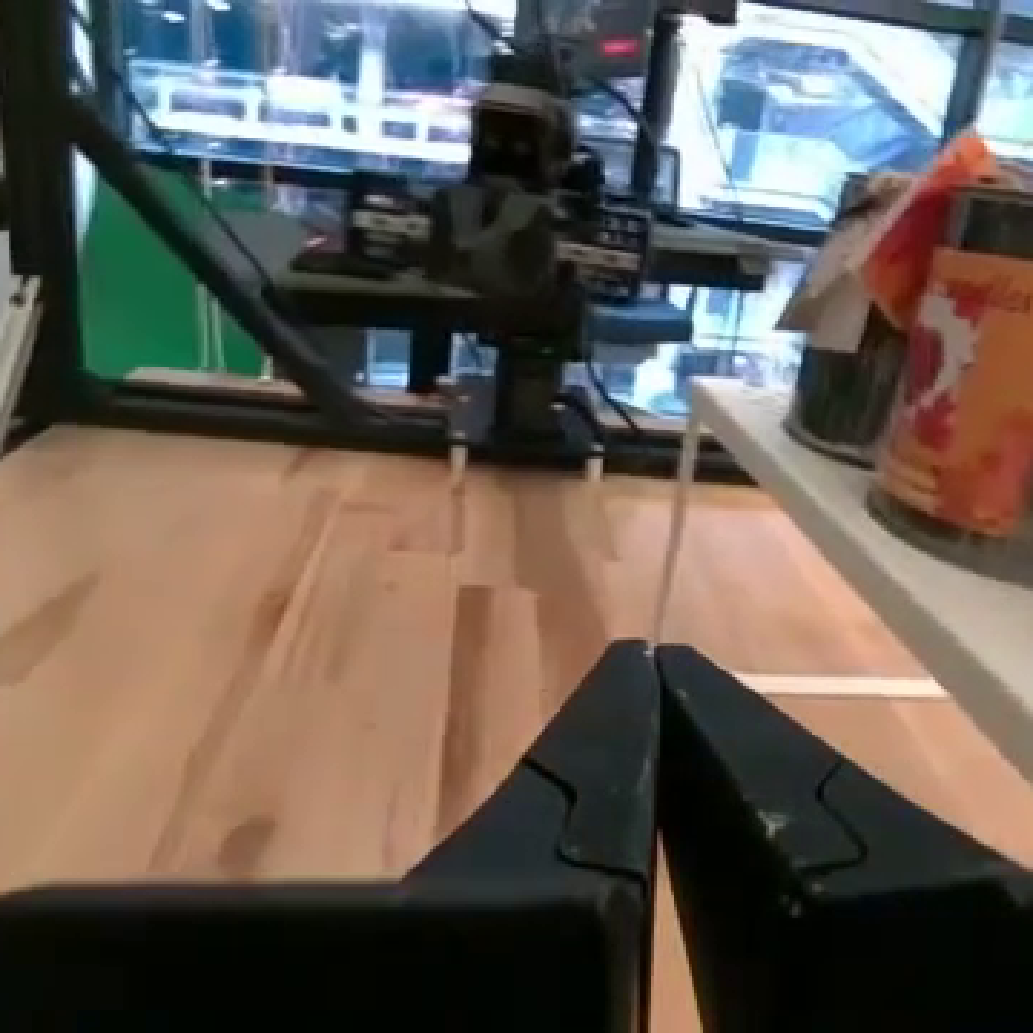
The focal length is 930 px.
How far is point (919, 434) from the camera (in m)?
0.25
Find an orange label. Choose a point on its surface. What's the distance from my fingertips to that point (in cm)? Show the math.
Where the fingertips would meet: at (667, 674), depth ~ 10.9 cm
Orange label: at (1002, 302), depth ~ 22.1 cm
Forward = object depth - fingertip depth = 22.1 - 10.9 = 11.2 cm
Right of the fingertips ~ 9.1 cm
Down from the fingertips ~ -6.9 cm
Distance = sqrt(forward**2 + right**2 + down**2) = sqrt(11.2**2 + 9.1**2 + (-6.9)**2) = 16.0 cm
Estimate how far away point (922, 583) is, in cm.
22.7
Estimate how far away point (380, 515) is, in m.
0.62
